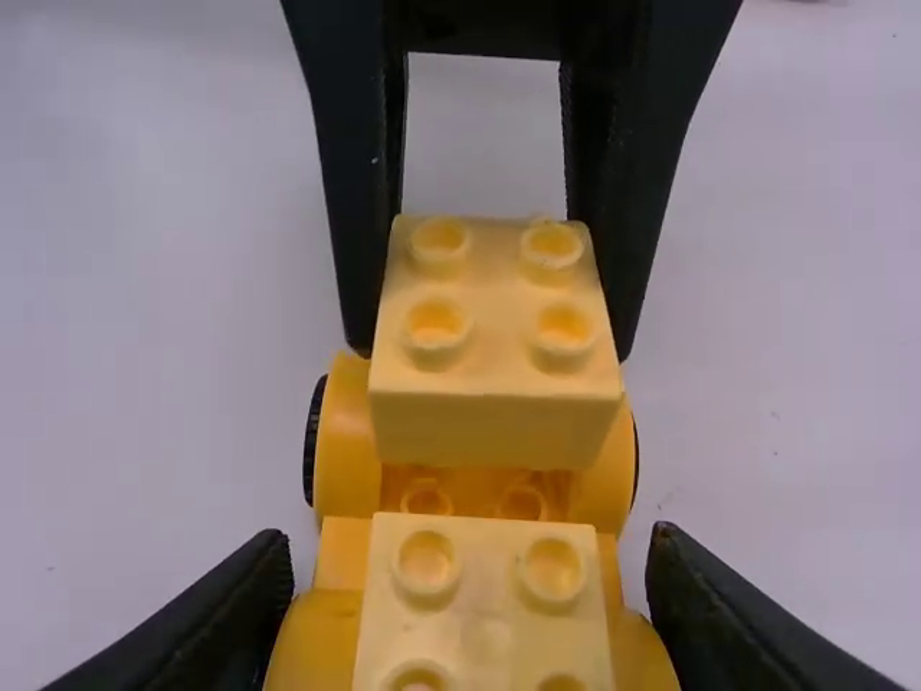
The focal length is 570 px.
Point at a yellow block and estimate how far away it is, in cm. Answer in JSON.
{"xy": [497, 370], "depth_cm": 7.3}
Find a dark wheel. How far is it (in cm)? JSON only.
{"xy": [311, 459], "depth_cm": 10.2}
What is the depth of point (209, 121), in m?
0.207
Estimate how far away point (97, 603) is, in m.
0.104
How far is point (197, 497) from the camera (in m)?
0.118
